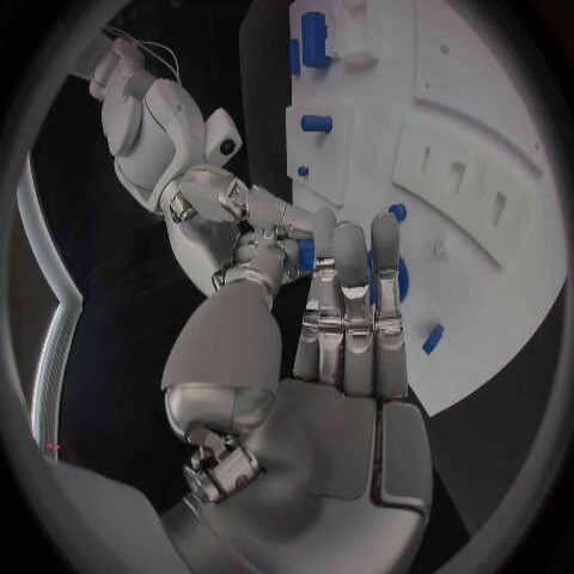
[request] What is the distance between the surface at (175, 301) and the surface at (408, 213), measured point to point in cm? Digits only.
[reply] 102.8
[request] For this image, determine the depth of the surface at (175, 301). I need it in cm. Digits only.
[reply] 80.0
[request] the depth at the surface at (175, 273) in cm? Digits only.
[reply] 95.9
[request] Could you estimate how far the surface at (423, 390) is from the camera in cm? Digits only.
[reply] 14.2
